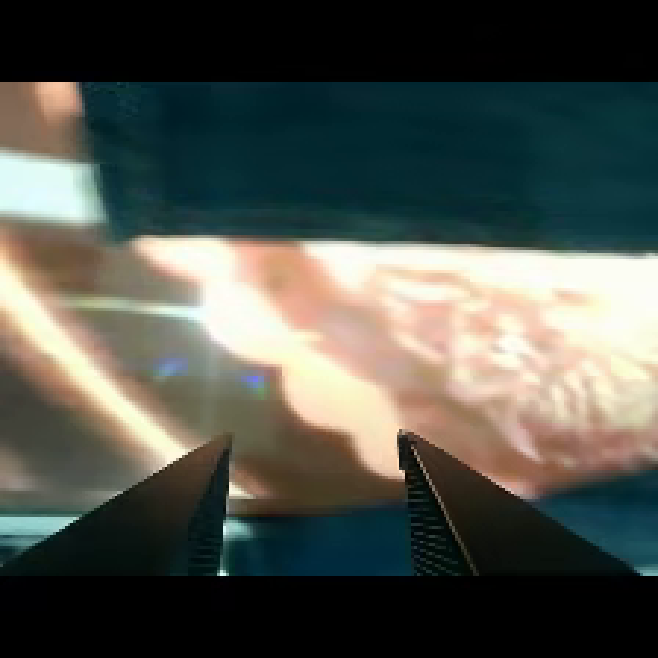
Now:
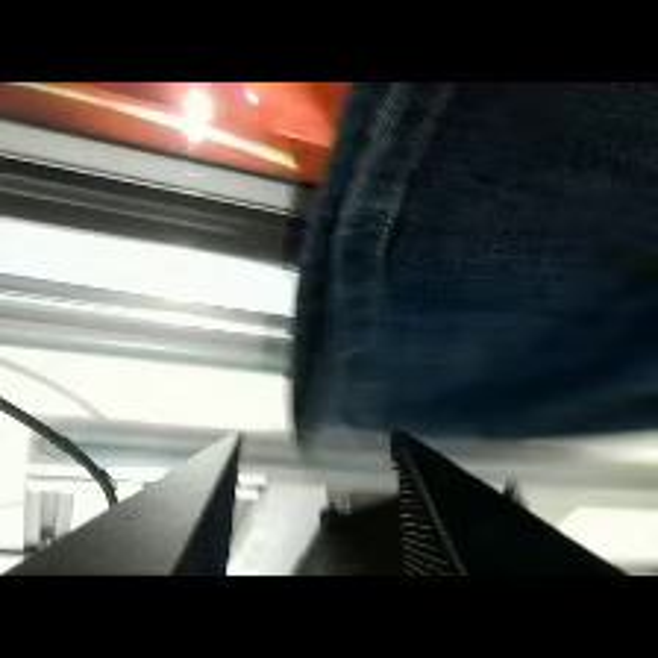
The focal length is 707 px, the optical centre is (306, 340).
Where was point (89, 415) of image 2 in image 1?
out of view
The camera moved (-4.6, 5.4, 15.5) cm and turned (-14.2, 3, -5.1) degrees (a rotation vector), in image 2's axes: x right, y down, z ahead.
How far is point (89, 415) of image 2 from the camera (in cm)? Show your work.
In image 1: out of view, so can't triangulate
Estimated depth ≈ 31.8 cm
